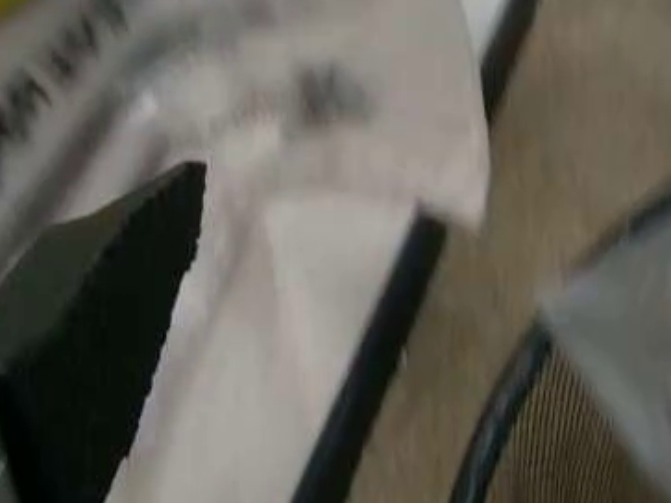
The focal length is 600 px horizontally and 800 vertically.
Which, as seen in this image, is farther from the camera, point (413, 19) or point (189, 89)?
point (189, 89)

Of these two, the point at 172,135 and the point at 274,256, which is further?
the point at 274,256

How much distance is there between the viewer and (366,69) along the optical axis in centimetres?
24.4

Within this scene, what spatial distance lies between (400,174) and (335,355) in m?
0.173

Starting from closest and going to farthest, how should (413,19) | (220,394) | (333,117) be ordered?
(413,19) → (333,117) → (220,394)

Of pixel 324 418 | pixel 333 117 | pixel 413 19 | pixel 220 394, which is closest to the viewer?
pixel 413 19

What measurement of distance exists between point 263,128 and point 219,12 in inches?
2.13

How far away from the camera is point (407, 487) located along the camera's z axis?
17.35 inches

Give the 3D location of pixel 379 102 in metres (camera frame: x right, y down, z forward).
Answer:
(0.020, -0.048, 0.254)

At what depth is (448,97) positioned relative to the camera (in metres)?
0.239

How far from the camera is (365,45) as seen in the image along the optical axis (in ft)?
0.770

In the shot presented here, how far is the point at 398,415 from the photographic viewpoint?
47.2cm

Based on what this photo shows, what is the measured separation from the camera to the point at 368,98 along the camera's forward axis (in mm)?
255

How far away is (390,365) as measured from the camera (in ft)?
1.578

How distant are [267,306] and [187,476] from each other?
0.081 meters

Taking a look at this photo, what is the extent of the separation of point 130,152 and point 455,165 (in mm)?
143

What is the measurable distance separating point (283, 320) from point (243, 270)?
48 mm

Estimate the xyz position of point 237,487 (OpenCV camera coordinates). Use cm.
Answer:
(-5.6, 10.2, 36.4)

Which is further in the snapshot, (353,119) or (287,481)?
(287,481)

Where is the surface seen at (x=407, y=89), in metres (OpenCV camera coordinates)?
(0.030, -0.050, 0.244)

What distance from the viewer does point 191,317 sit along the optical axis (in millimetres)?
307

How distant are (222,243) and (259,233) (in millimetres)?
30

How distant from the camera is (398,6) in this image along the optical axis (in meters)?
0.216
